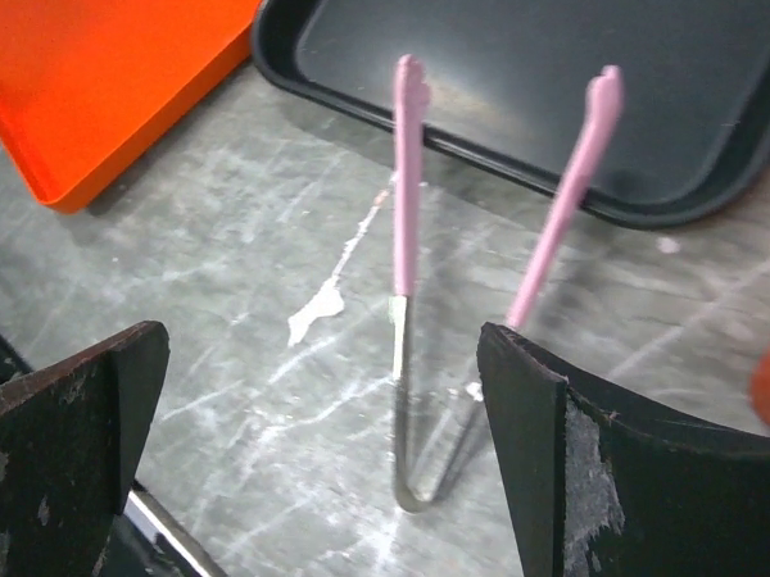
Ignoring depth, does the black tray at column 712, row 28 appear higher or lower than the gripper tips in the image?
higher
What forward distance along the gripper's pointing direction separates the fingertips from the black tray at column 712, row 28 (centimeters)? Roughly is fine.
14
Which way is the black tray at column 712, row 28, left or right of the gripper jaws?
right
